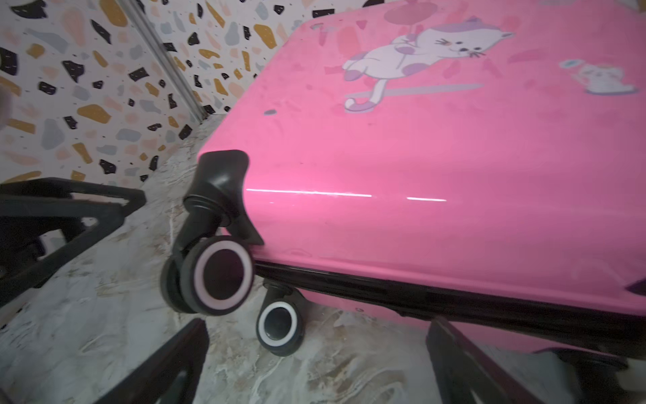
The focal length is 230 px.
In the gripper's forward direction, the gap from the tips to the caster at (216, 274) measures 6 cm.
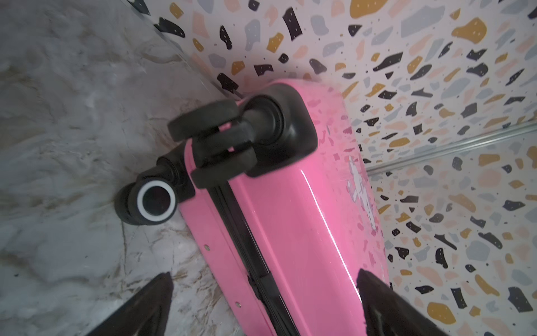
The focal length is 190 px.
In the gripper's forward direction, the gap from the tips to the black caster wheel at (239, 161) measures 7 cm.
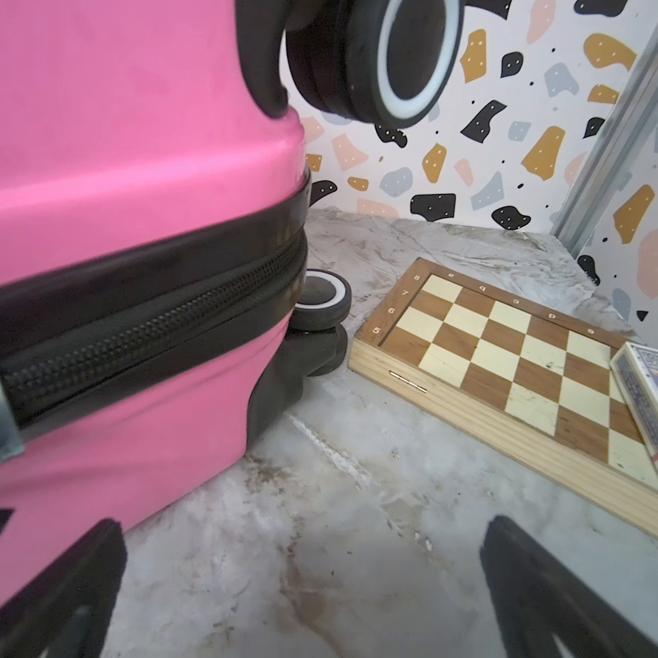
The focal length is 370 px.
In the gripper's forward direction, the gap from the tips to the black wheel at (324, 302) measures 15 cm.
